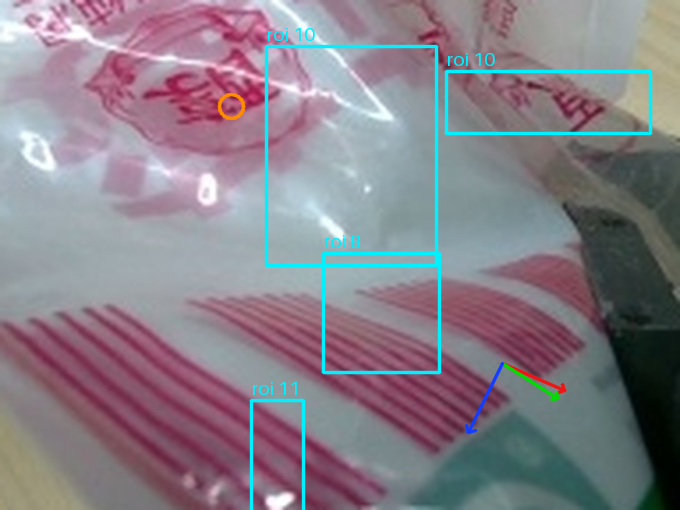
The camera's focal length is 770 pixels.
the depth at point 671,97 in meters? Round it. about 0.24 m
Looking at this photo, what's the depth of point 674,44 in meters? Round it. about 0.25 m
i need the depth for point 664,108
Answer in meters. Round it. about 0.24 m
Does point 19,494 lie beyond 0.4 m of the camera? nope
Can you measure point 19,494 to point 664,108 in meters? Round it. about 0.23 m
